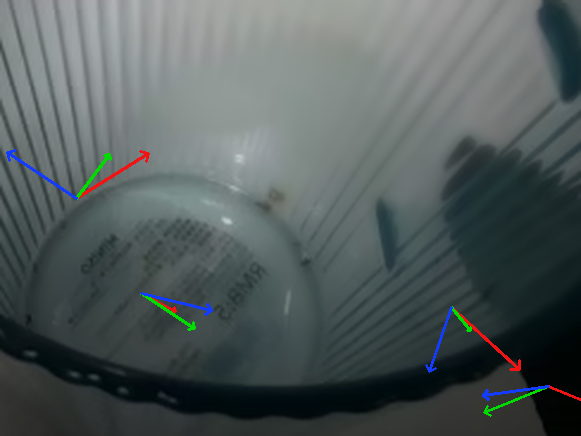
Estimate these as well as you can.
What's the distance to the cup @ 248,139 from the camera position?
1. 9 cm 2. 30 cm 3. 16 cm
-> 3
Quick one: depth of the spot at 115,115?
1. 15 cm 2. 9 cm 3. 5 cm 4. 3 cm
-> 1
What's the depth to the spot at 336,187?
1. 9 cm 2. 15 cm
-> 2
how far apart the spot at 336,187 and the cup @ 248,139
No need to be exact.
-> 2 cm
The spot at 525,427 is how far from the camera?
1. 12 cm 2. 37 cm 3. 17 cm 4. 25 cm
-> 3
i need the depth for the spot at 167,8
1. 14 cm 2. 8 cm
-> 1
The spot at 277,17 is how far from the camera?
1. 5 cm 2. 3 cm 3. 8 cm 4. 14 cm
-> 4
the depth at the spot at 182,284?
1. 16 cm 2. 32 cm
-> 1
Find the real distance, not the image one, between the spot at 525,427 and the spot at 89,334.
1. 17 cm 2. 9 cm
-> 2
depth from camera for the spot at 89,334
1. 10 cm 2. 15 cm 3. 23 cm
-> 2
